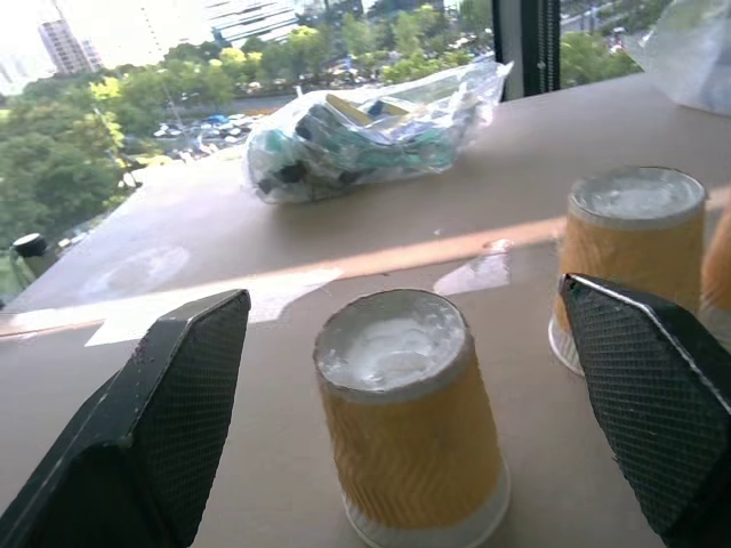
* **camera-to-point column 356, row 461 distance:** 15 cm
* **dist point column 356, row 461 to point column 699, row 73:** 52 cm
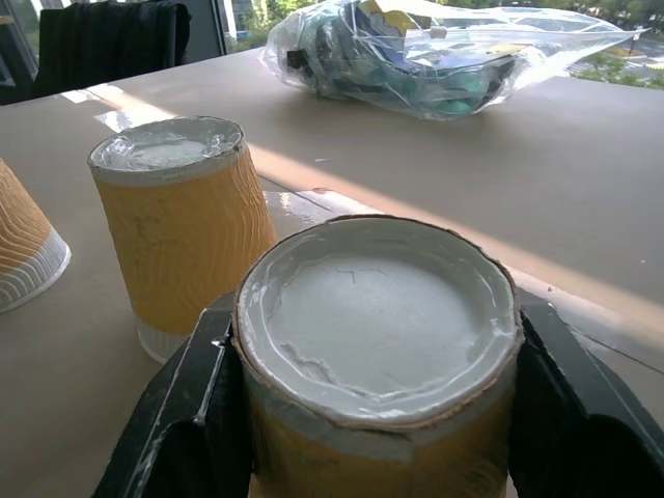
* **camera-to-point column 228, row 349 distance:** 7 cm
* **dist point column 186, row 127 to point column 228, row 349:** 12 cm
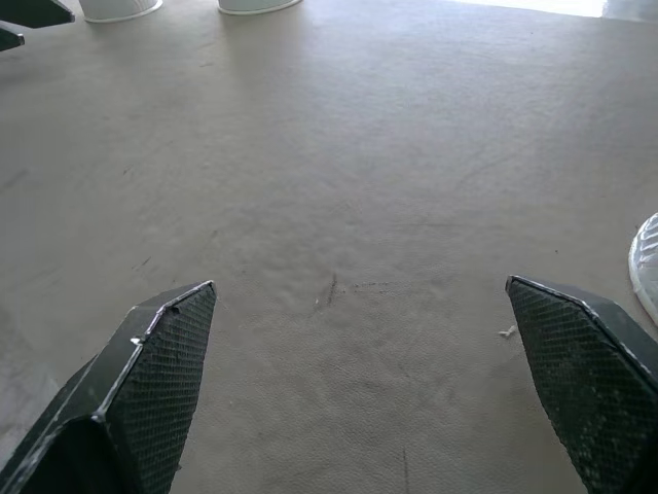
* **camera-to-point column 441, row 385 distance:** 10 cm
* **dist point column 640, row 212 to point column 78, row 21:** 44 cm
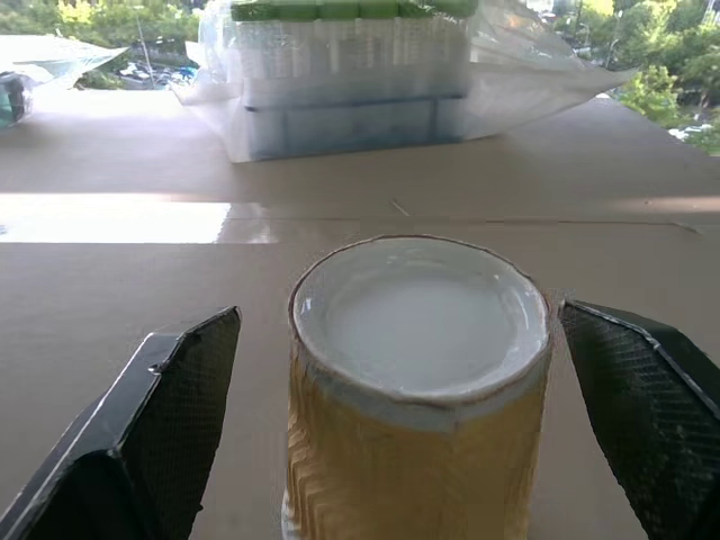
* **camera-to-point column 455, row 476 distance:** 8 cm
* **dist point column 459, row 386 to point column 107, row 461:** 5 cm
